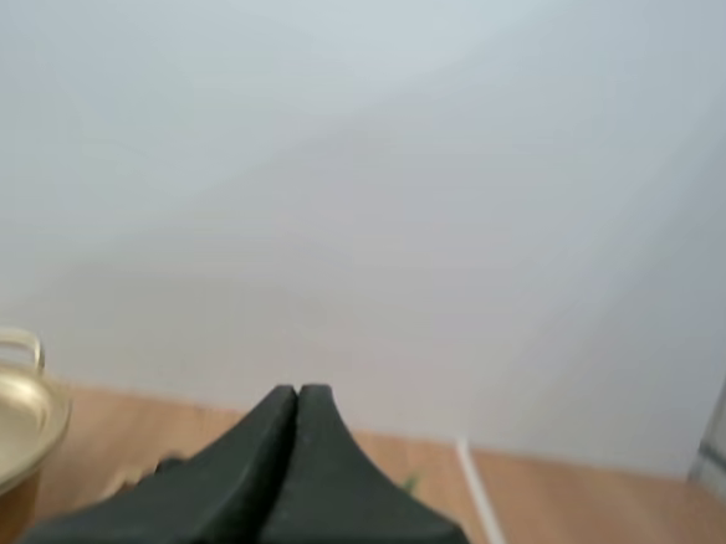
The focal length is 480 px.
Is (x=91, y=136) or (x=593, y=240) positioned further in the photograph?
(x=593, y=240)

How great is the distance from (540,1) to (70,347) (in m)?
0.554

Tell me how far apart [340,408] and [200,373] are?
0.149 metres

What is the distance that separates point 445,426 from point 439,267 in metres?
0.174

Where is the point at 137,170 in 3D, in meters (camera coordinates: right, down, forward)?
(-0.209, -0.094, 0.441)

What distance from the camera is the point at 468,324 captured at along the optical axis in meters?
0.485

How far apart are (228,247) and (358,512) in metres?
0.429

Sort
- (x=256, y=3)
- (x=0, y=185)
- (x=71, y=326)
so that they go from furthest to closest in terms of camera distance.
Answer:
(x=71, y=326)
(x=0, y=185)
(x=256, y=3)

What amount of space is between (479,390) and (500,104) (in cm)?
28.2

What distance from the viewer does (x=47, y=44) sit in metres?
0.411

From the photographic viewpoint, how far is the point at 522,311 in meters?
0.482

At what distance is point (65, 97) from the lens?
0.423 meters

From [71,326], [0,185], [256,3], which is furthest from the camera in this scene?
[71,326]

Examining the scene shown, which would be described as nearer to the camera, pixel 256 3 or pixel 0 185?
pixel 256 3

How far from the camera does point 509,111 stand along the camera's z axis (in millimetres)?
437

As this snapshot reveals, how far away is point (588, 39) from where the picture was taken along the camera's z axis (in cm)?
42.5

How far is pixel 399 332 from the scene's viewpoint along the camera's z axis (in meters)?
0.486

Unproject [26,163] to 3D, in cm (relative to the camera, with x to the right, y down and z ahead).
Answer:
(-31.1, -10.1, 43.8)

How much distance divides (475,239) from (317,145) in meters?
0.173

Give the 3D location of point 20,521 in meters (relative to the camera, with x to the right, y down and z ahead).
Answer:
(-0.218, 0.159, 0.299)

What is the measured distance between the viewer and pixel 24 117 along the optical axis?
42.6 centimetres

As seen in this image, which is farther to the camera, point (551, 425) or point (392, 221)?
point (551, 425)

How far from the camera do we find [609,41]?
0.426 metres
